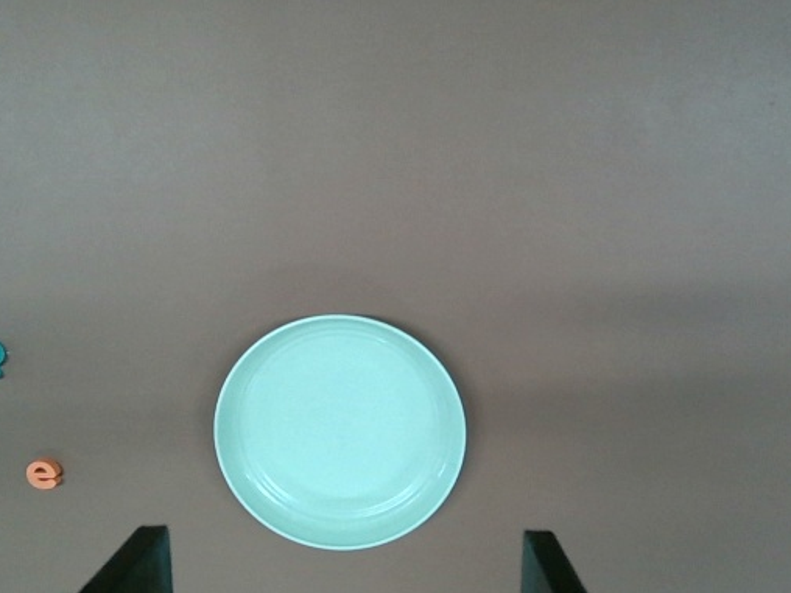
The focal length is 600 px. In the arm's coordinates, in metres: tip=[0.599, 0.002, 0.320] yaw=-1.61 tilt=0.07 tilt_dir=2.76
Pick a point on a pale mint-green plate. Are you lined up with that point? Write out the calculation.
Pale mint-green plate: at (341, 431)
Spot straight below the gripper: (383, 330)
Gap right in the image ≈ -0.035 m
Gap up in the image ≈ -0.088 m
Image right, in the arm's axes = (cos(yaw), sin(yaw)) = (cos(-1.61), sin(-1.61)) = (-0.039, -0.999)
Image up, in the arm's axes = (-sin(yaw), cos(yaw)) = (0.999, -0.039)
Move = gap right × image right + gap up × image up = -0.035 × (-0.039, -0.999) + (-0.088) × (0.999, -0.039) = (-0.087, 0.038) m
Target = tip + move = (0.599, 0.002) + (-0.087, 0.038) = (0.512, 0.040) m
Length of the move = √((-0.087)² + 0.038²) = 0.095 m
Lined up (within 0.02 m)? 0.095 ≥ 0.02, so no
